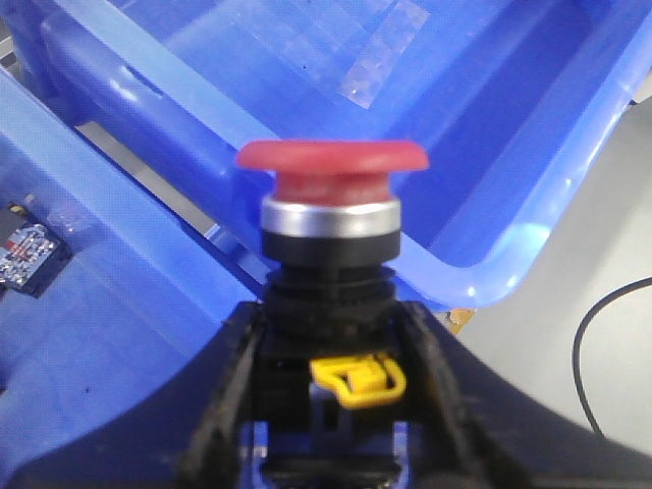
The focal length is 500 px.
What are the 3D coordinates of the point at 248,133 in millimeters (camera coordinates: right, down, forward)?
(-30, -34, 191)

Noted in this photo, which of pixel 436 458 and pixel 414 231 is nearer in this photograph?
pixel 436 458

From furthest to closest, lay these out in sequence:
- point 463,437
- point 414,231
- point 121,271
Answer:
point 414,231 > point 121,271 > point 463,437

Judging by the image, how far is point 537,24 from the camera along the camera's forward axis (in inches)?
19.46

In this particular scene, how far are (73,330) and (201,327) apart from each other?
13.8 cm

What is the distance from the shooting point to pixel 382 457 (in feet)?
0.327

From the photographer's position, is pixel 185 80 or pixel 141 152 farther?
pixel 141 152

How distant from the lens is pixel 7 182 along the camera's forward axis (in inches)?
10.29

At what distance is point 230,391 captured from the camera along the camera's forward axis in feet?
0.269

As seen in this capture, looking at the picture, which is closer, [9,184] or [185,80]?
[185,80]

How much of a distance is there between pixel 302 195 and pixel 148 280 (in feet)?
0.401

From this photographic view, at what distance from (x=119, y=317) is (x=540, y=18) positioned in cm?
46.6

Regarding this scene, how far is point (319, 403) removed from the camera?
9.8 cm

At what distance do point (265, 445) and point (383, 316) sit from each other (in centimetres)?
3.6

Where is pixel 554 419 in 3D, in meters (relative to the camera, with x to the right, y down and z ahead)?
(0.032, 0.027, 0.071)

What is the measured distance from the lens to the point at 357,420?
0.098 m

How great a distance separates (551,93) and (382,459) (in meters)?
0.405

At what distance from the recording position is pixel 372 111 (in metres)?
0.408

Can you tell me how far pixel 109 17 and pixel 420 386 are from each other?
18.0 cm

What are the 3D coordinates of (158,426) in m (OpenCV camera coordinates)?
(-0.022, 0.027, 0.067)

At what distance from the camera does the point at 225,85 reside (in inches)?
15.13

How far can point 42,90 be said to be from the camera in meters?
0.313

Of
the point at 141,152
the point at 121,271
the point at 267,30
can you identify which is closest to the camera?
the point at 121,271
